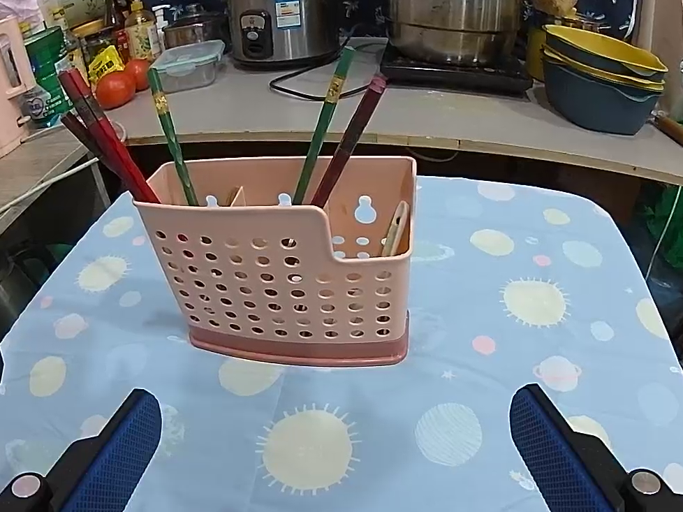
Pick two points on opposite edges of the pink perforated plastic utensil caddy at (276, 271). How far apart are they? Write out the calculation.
Physical span ≈ 16.0 cm
Opposite edges: (276, 157), (276, 362)
Span in pixels = 362 - 157 = 205 px
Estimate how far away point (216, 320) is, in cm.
33.1
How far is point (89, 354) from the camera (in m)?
0.35
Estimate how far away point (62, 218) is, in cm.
73.0
